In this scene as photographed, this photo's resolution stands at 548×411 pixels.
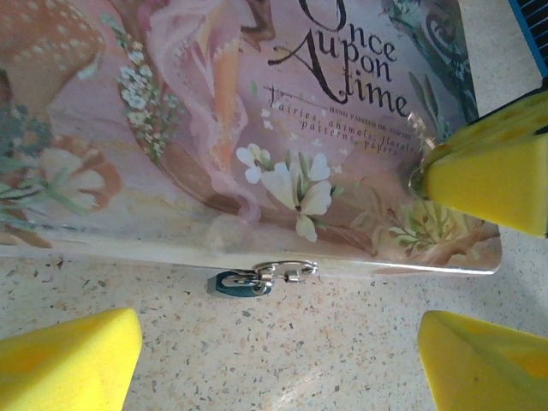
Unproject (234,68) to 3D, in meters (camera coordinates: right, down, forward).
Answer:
(-0.013, -0.045, 0.109)

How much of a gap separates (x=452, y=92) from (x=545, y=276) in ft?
0.98

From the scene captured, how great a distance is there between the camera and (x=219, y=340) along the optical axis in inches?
6.66

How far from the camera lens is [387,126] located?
14.2cm

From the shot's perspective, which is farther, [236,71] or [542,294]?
[542,294]

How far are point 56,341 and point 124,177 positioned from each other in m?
0.04

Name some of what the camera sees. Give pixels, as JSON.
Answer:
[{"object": "padlock", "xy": [241, 283]}]

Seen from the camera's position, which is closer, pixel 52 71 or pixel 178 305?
pixel 52 71

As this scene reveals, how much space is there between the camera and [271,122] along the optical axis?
0.364 ft

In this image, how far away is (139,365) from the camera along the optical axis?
5.86 inches

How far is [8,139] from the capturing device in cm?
7.3

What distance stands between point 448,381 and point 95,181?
0.10 metres

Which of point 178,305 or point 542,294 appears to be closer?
point 178,305

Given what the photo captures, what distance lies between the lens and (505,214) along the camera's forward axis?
4.50 inches

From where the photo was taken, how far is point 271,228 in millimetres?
101

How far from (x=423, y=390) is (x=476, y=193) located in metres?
0.18

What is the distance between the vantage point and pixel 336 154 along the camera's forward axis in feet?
0.40

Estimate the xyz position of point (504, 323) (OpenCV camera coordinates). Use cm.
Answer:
(20.9, 10.7, 29.8)
